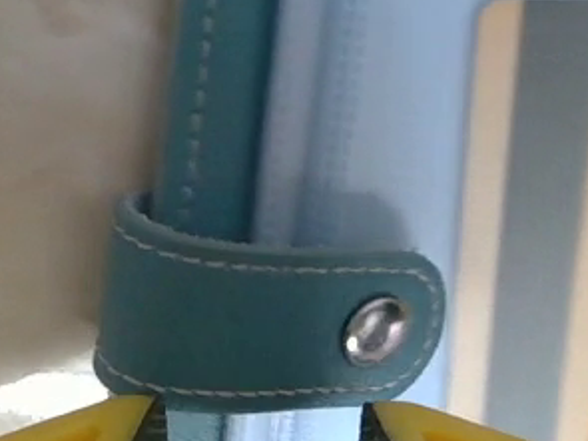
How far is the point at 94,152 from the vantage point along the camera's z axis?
0.315ft

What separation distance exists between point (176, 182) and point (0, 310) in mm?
28

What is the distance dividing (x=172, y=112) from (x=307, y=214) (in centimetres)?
2.1

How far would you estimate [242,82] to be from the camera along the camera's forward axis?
0.307ft

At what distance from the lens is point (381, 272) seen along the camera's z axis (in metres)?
0.099

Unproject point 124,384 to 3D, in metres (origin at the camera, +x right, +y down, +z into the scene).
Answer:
(-0.019, 0.019, 0.091)

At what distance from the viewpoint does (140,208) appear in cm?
9.8

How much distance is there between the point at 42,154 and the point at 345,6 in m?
0.041

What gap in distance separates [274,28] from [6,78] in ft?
0.105

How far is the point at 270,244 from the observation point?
9.8cm

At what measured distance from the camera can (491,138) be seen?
10.6 cm

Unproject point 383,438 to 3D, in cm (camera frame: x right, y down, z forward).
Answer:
(0.9, 2.2, 8.2)

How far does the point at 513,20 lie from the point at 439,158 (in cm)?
2.1

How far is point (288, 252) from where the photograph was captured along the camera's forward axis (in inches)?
3.70

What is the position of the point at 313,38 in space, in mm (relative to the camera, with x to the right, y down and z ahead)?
(2, -22, 93)

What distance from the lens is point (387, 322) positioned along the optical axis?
0.333 ft

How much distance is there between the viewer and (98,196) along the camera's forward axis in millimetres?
98

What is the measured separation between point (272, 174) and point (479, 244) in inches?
1.30
